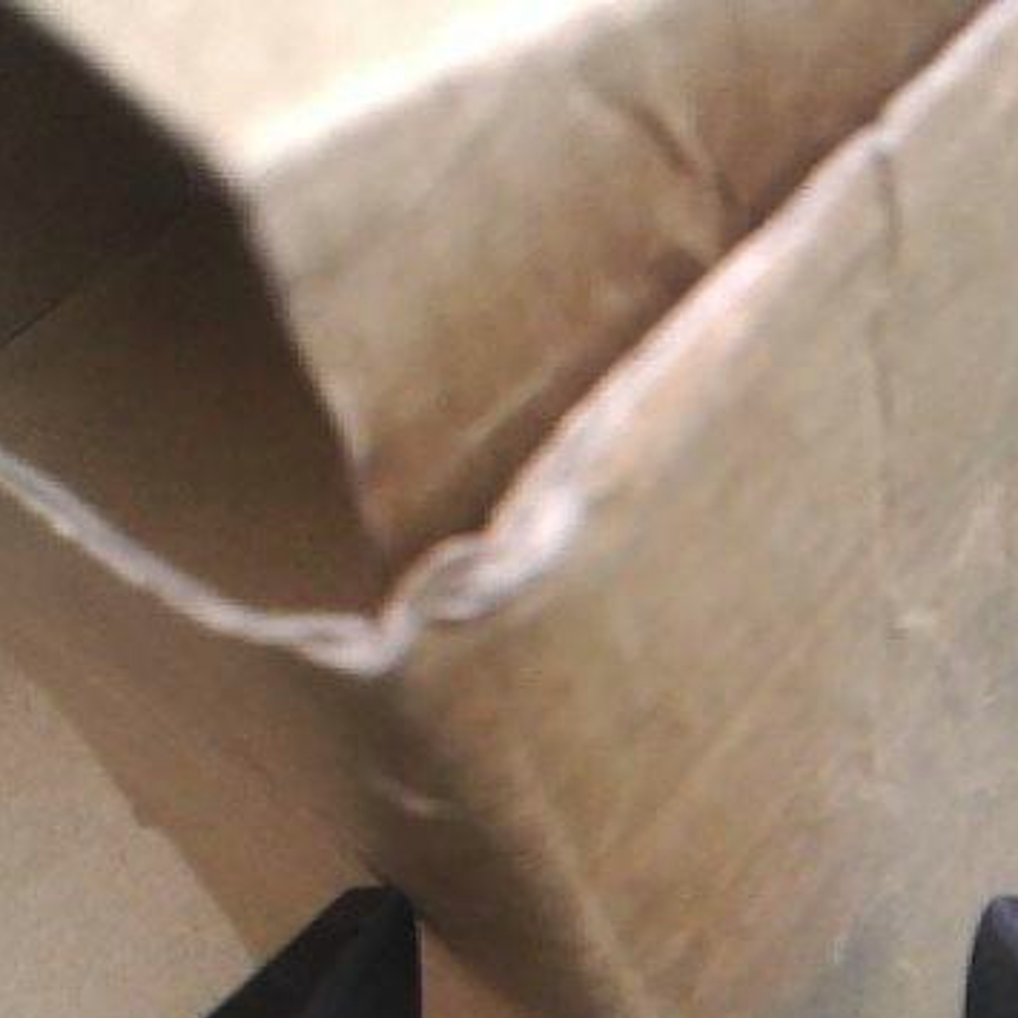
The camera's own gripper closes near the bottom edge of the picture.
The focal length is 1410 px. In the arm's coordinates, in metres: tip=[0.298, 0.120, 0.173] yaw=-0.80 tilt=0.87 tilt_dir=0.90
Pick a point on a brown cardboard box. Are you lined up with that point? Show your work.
Brown cardboard box: at (804, 646)
Where the gripper would land, going straight down: (692, 994)
Offset right in the image ≈ 0.013 m
Offset up in the image ≈ 0.015 m
Image right, in the arm's axes = (cos(yaw), sin(yaw)) = (cos(-0.80), sin(-0.80)) = (0.697, -0.717)
Image up, in the arm's axes = (-sin(yaw), cos(yaw)) = (0.717, 0.697)
Move = offset right × image right + offset up × image up = 0.013 × (0.697, -0.717) + 0.015 × (0.717, 0.697) = (0.020, 0.001) m
Goal = tip + move = (0.298, 0.120) + (0.020, 0.001) = (0.318, 0.121) m
Distance to move = √(0.020² + 0.001²) = 0.02002 m
Lined up (within 0.02 m)? 0.02002 ≥ 0.02, so no
